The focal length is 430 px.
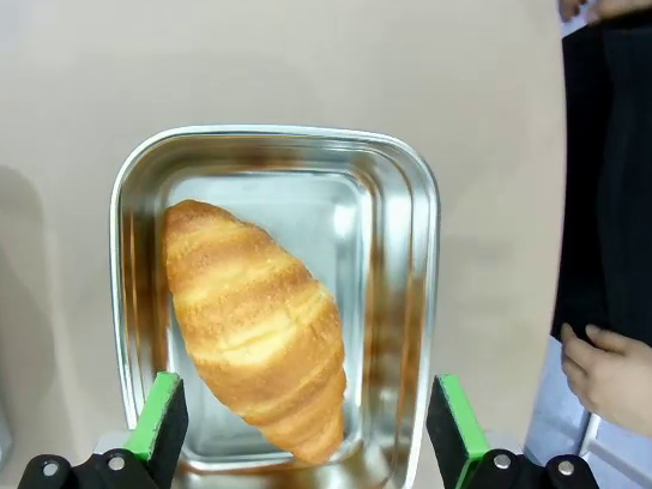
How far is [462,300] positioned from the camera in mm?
241

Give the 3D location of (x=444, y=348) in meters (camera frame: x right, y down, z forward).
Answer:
(0.069, 0.060, 0.242)

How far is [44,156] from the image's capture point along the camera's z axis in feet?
0.597

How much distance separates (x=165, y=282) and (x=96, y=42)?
128 millimetres

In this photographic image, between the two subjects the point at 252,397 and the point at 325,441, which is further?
the point at 325,441

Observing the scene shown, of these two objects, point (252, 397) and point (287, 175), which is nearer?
point (252, 397)

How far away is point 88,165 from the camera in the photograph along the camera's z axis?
0.617 ft

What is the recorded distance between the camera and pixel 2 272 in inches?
7.14

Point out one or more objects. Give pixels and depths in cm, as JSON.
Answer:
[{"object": "bread", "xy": [257, 332], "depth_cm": 16.6}, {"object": "open steel container", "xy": [415, 205], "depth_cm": 18.1}]

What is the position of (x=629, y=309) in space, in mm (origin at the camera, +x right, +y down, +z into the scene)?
(246, 50, 286)

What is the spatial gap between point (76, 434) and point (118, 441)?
14.5 cm

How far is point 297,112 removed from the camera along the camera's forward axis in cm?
20.9

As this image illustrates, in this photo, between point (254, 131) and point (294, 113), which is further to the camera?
point (294, 113)

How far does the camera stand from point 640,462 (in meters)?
1.233

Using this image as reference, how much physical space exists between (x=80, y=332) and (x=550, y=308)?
0.282 m

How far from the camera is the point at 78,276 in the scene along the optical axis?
192 millimetres

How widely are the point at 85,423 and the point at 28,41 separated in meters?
0.211

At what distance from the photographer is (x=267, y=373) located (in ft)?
0.547
